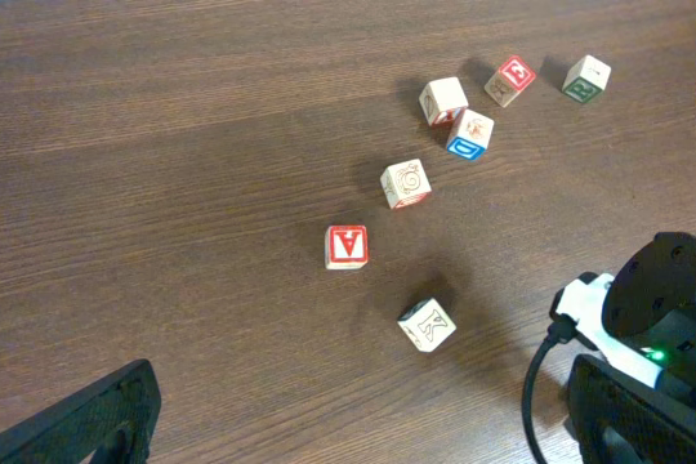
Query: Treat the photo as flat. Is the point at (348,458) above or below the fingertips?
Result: Below.
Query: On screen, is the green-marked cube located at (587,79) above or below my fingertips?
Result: Above.
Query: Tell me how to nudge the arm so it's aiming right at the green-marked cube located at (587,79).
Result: Right by 22.4 cm; up by 2.7 cm.
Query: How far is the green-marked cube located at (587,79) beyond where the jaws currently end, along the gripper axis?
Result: 37.6 cm.
